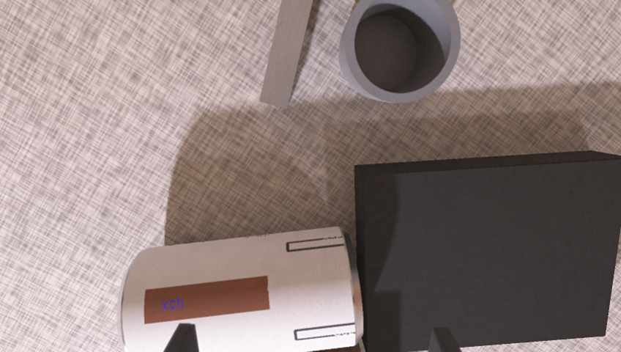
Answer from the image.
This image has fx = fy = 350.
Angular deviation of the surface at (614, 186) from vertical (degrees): 90
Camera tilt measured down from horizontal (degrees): 77
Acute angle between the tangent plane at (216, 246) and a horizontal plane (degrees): 86
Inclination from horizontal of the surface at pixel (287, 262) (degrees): 53
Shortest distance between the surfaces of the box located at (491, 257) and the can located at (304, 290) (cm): 0.6
